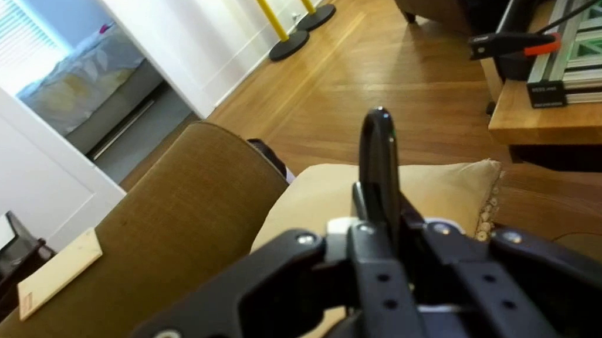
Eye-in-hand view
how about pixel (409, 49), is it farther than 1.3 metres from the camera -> Yes.
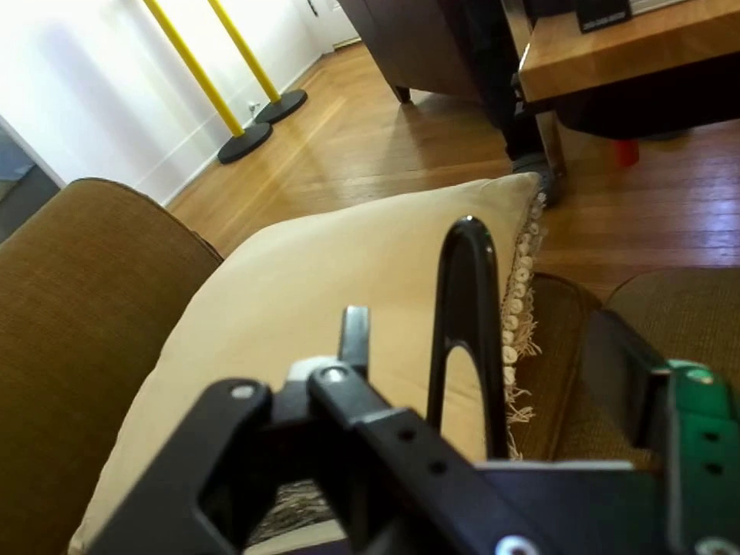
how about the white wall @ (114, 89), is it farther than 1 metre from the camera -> Yes.
